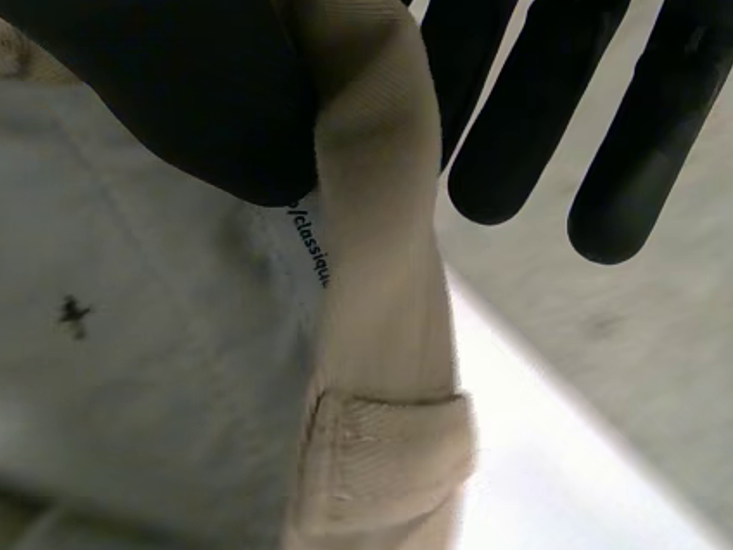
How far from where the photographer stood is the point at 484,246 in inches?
27.49

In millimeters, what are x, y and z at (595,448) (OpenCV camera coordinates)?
(199, 151, 589)

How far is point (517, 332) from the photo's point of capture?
68.9cm

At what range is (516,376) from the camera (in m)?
0.599

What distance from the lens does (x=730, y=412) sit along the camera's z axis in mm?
610

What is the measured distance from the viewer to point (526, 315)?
0.685 m

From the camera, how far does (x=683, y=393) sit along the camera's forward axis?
2.052 feet

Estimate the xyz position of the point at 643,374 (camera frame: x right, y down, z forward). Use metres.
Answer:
(0.264, 0.095, 0.640)

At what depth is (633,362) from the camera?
64.3 centimetres

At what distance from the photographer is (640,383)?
642 mm

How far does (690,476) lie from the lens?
2.061 ft
